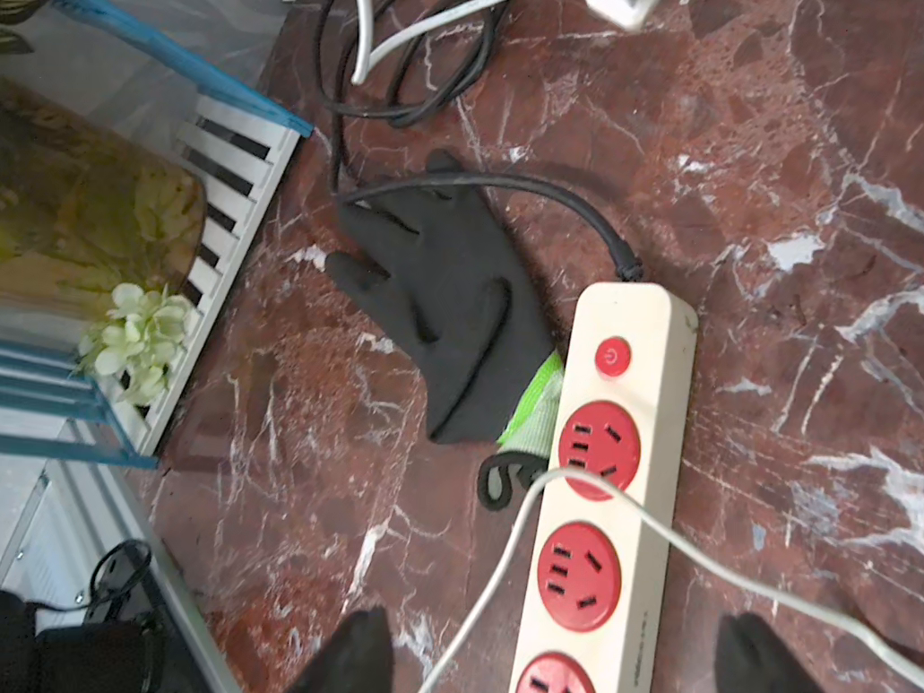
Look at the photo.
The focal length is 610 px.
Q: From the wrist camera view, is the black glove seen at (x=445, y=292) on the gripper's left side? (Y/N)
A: Y.
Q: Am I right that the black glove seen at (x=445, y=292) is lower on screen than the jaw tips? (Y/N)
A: N.
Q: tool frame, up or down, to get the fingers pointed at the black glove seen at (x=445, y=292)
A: down
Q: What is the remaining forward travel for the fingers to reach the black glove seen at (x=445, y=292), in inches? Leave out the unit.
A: 9.5
